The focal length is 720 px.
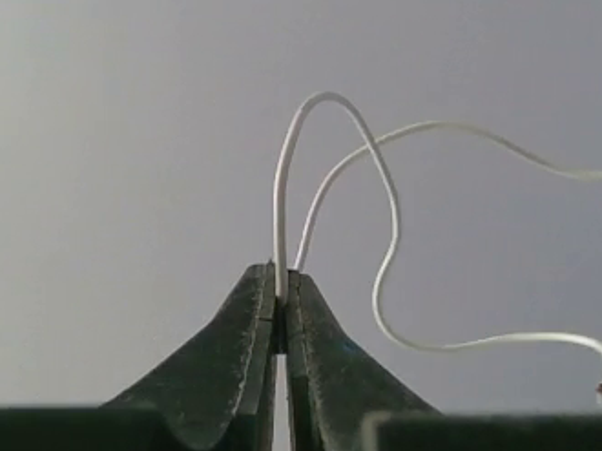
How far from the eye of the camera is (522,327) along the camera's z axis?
60.8cm

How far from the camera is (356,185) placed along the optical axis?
627 mm

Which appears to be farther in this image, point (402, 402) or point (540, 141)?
point (540, 141)

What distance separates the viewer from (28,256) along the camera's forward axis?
0.64 metres

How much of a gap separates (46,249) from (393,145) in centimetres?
32.2

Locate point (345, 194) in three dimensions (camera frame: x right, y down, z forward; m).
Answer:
(0.039, -0.027, 0.627)

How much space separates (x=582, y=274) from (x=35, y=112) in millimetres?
504

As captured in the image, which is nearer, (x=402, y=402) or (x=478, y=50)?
(x=402, y=402)

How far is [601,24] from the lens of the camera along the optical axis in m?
0.62

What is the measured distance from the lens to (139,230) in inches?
24.98

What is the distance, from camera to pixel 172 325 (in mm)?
627

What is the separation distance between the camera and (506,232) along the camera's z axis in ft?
2.02

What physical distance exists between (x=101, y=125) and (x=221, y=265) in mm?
169

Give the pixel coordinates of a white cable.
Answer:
(325, 97)

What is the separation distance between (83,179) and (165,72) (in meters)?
0.12

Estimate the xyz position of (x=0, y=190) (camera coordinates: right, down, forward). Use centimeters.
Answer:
(-27.3, -3.2, 64.4)

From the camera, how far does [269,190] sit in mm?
630
